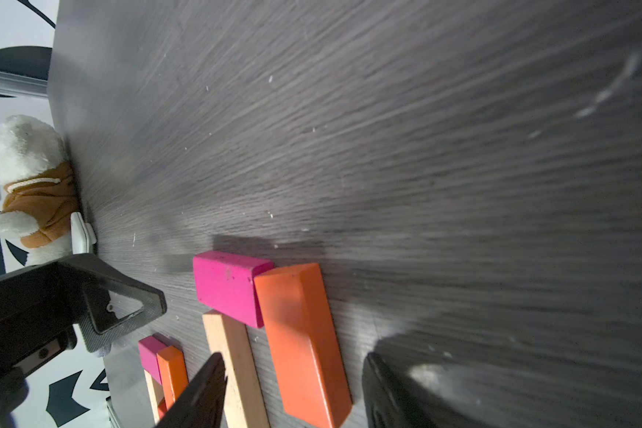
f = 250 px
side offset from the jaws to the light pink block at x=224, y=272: Left by 1.6 inches
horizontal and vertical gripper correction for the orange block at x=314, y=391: Right by 0.2 inches and down by 0.5 inches
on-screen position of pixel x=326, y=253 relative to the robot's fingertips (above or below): Above
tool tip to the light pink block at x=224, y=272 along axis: 1.7 inches
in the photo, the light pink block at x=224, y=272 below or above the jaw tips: Above
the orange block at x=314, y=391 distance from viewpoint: 3.8 inches
